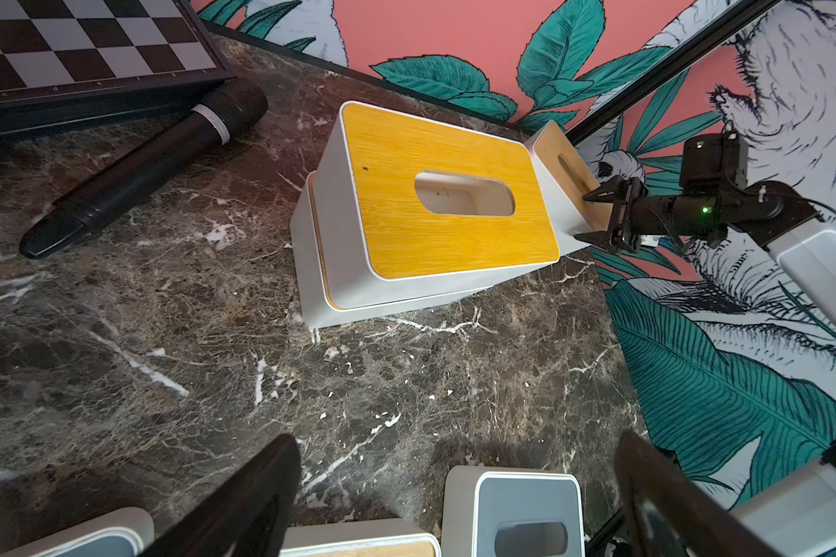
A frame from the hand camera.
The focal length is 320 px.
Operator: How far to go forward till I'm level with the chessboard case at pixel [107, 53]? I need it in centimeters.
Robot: Still 27.4 cm.
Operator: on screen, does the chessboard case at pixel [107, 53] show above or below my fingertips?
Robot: In the 2D image, the chessboard case at pixel [107, 53] is above the fingertips.
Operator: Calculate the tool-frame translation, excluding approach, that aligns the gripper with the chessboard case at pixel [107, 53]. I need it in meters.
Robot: You'd move 0.308 m to the left and 0.117 m up.
